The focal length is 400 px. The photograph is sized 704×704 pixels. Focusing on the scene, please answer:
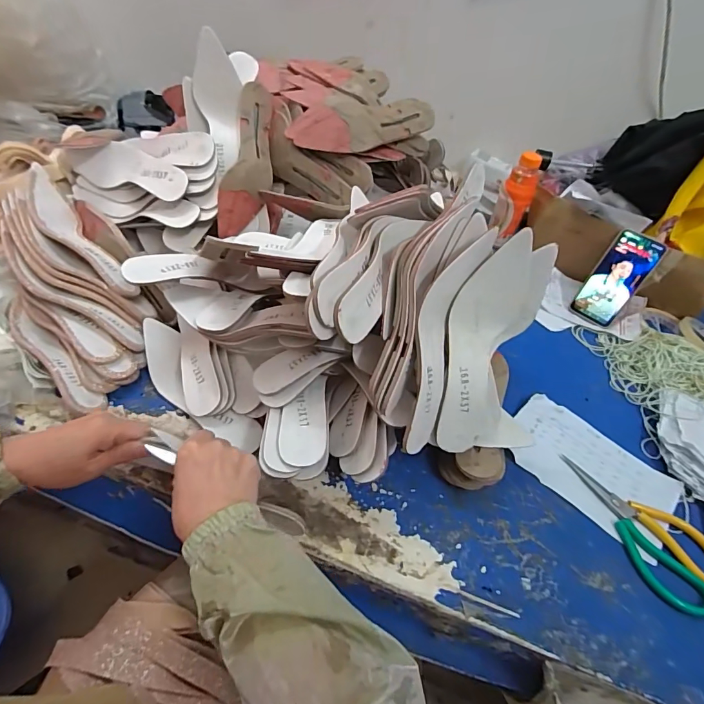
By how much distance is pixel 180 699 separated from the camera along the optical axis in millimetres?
412

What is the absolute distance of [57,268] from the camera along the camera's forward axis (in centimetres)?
53.9

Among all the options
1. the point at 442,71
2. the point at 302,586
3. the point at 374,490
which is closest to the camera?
the point at 302,586

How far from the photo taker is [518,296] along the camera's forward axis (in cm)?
42.2

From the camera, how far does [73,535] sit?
3.367 feet

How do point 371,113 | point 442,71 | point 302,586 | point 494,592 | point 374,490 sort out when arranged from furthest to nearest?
point 442,71 > point 371,113 > point 374,490 > point 494,592 > point 302,586

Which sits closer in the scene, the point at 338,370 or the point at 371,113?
the point at 338,370

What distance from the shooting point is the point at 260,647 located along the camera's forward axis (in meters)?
0.275

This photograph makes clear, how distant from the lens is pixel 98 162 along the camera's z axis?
612 mm

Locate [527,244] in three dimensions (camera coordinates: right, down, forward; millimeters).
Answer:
(175, -109, 399)

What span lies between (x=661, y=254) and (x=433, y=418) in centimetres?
54.6

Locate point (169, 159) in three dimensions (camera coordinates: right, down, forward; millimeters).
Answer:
(-261, -277, 571)

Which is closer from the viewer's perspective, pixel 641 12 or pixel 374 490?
pixel 374 490

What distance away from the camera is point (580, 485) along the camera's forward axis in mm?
509

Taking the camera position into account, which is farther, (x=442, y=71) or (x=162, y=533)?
(x=442, y=71)

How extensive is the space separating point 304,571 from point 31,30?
1201 mm

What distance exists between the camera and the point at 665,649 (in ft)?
1.315

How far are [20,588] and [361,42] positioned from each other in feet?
4.812

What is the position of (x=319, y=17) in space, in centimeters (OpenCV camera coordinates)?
(-7.5, -78.8, 91.5)

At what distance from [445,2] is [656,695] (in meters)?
1.132

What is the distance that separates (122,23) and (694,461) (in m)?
1.555

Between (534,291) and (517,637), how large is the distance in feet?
1.112

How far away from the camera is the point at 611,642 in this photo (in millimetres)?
402
